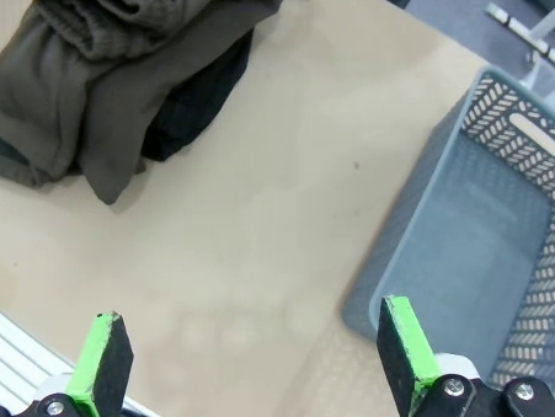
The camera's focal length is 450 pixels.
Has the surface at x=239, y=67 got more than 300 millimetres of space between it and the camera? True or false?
True.
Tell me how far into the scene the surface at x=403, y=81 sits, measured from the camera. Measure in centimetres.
54
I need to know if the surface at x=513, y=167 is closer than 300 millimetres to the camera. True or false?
False.
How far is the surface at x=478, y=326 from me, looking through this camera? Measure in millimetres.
475
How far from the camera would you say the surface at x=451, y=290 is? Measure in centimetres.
48
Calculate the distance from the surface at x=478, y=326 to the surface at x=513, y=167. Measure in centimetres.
21
